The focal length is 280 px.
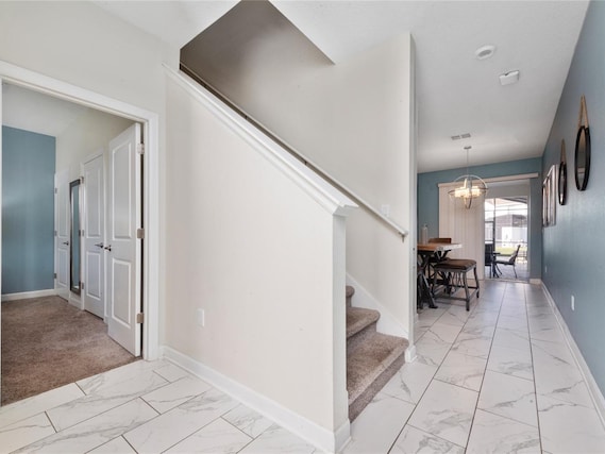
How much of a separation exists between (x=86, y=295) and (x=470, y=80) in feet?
16.9

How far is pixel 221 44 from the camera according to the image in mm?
3048

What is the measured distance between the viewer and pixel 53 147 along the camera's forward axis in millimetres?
4692

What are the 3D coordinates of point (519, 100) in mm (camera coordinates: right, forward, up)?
(2665, 3357, 1550)

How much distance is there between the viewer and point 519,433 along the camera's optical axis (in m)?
1.38

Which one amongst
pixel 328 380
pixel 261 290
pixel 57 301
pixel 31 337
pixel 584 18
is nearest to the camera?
pixel 328 380

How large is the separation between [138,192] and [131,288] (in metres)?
0.77

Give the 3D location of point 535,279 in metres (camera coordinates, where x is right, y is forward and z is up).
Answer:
(4.69, 5.49, -1.05)

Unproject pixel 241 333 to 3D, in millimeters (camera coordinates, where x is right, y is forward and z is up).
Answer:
(-353, 1687, -627)

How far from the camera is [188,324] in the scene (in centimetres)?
208

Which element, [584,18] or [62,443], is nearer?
[62,443]

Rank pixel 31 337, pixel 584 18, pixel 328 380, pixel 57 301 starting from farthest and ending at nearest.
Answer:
pixel 57 301 > pixel 31 337 > pixel 584 18 > pixel 328 380

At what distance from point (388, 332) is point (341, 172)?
4.73ft

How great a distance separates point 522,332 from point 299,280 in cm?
273

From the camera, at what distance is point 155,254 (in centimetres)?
227

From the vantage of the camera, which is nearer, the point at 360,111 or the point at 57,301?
the point at 360,111

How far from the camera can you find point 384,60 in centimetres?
233

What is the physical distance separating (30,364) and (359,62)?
11.7 ft

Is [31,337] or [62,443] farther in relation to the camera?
[31,337]

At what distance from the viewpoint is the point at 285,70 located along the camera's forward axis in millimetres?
3061

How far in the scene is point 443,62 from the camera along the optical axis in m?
2.63

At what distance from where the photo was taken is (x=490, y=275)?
267 inches

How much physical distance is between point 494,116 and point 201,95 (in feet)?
12.6
